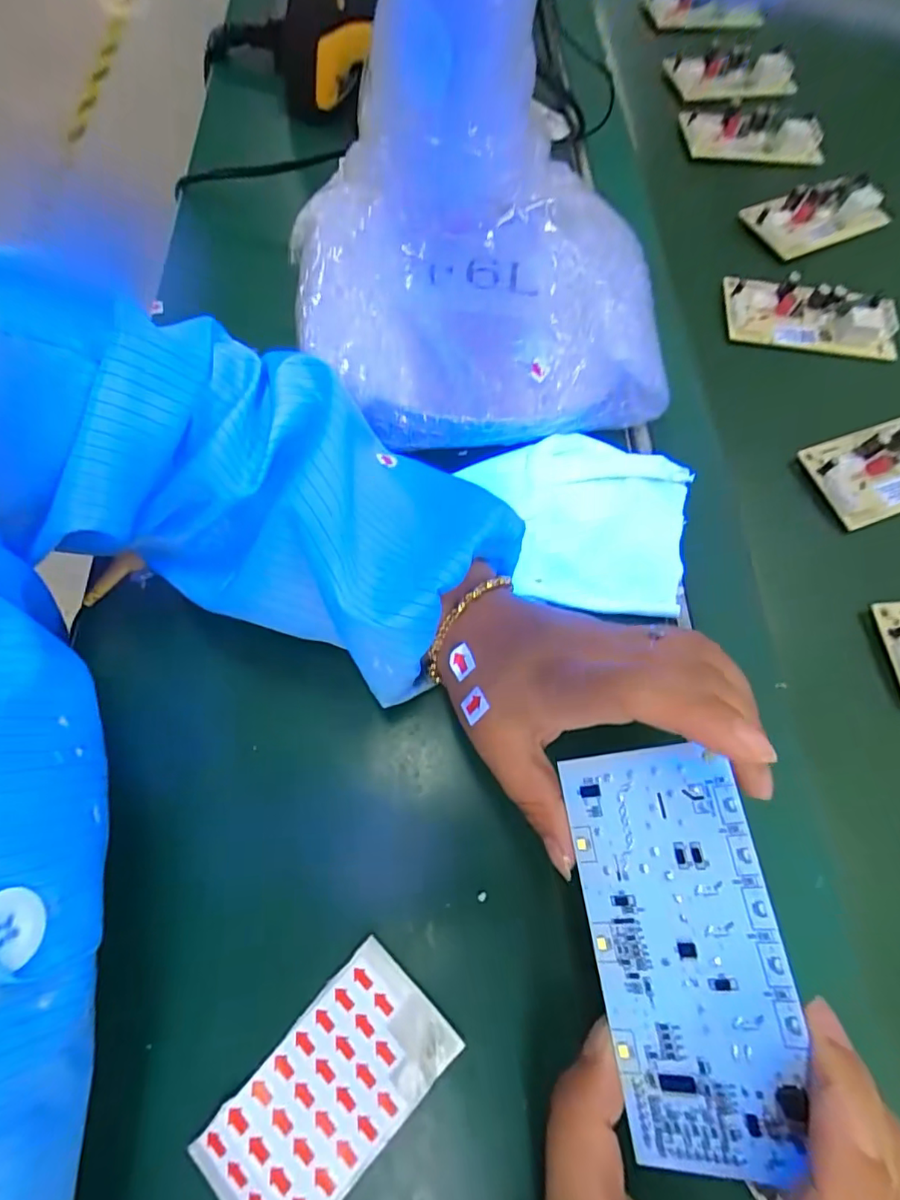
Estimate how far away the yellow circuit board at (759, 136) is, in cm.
46.0
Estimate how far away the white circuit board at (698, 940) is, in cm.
16.7
